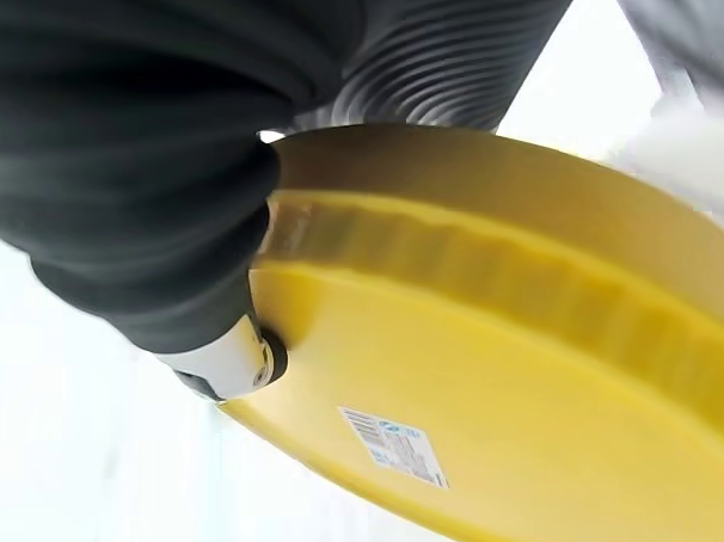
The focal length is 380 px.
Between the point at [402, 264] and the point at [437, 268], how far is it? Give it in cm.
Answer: 0.7 cm
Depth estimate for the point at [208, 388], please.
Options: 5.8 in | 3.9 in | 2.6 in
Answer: 3.9 in
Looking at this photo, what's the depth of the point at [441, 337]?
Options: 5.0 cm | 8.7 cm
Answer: 8.7 cm
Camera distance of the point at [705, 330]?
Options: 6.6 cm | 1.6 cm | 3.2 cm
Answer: 6.6 cm
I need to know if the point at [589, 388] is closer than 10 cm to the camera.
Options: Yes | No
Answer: Yes
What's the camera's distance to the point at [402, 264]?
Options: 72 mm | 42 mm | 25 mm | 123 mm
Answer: 72 mm
